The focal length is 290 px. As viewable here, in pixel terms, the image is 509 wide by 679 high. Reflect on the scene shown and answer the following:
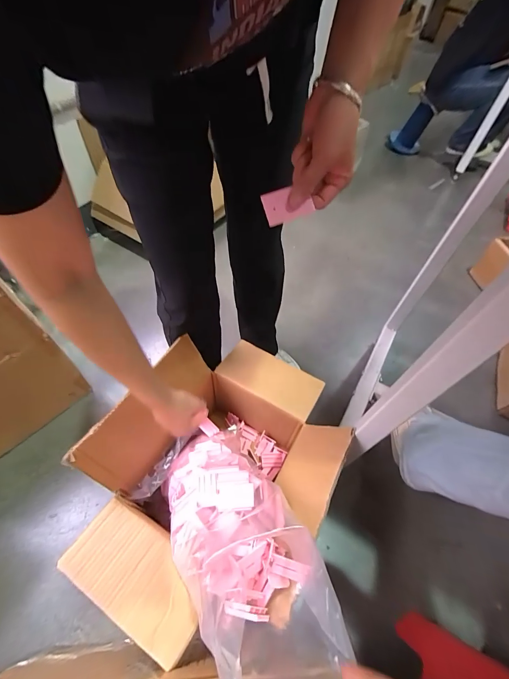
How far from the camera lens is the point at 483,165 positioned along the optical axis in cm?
189.8

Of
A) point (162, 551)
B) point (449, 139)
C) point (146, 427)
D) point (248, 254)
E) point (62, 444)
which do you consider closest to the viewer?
point (162, 551)

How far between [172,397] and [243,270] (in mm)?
368

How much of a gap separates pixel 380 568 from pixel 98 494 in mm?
707

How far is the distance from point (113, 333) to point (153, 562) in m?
0.397

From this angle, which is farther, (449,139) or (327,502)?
(449,139)

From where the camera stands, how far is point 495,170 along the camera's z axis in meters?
0.610

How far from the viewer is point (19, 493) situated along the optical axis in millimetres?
699

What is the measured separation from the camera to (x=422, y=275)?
0.818 meters

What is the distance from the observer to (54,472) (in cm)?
72.2

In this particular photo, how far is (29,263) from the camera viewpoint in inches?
9.93

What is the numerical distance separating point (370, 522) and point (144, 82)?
94.3 cm

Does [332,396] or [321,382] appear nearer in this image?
[321,382]

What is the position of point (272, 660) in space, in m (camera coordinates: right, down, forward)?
(0.022, 0.398, 0.333)

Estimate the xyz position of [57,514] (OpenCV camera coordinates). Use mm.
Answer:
(-485, 430, 670)

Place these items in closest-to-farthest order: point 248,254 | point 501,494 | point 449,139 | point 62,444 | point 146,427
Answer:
point 501,494, point 146,427, point 248,254, point 62,444, point 449,139

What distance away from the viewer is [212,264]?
0.566m

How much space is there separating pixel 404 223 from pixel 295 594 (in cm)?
176.5

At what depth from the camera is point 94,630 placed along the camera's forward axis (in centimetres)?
56.3

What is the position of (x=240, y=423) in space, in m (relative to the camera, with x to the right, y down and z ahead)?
(-0.039, 0.240, 0.808)

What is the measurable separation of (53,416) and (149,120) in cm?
75.3

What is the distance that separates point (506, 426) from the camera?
87.8 cm

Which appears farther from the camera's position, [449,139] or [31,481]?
[449,139]
